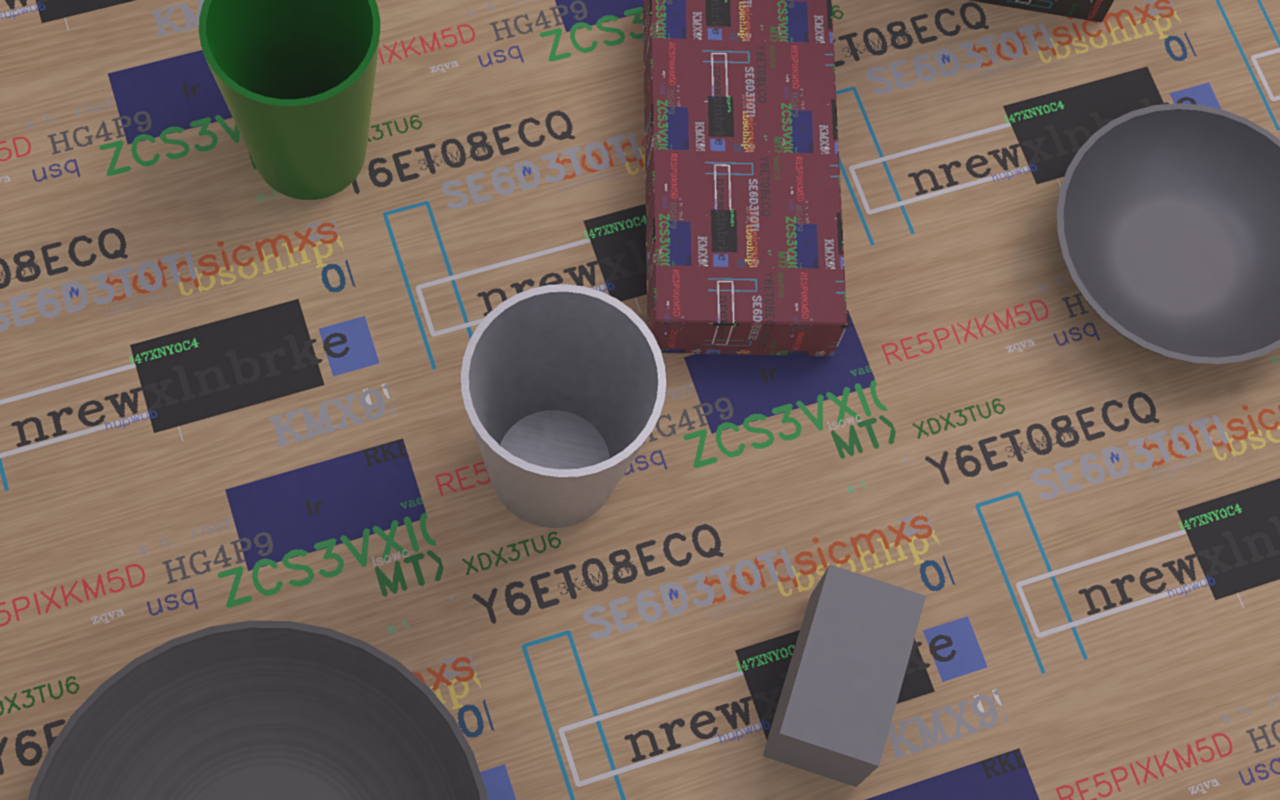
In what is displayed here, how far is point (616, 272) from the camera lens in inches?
37.71

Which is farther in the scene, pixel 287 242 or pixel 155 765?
pixel 287 242

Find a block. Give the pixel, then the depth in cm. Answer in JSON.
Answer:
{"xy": [845, 676], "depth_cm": 84.8}

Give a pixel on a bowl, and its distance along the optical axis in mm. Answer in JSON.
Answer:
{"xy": [1178, 231], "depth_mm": 983}

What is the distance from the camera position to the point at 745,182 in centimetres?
93.4

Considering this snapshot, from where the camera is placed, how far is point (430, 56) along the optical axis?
0.988 m

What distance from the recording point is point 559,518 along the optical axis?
2.928 feet

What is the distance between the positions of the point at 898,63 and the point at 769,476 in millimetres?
222

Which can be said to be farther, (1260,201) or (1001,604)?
(1260,201)

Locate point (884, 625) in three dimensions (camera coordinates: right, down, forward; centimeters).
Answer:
(10.1, 9.3, 85.6)

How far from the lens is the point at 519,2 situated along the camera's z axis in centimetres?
100.2

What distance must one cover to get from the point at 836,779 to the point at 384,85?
15.10 inches

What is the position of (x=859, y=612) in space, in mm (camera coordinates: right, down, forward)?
(91, 88, 857)

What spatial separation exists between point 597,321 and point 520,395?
0.073 m

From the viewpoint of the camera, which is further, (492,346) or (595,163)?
(595,163)

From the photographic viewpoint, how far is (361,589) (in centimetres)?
89.9

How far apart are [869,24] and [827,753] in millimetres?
369

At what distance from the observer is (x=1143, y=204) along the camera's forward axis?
0.986 meters

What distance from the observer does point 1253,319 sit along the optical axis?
0.962m
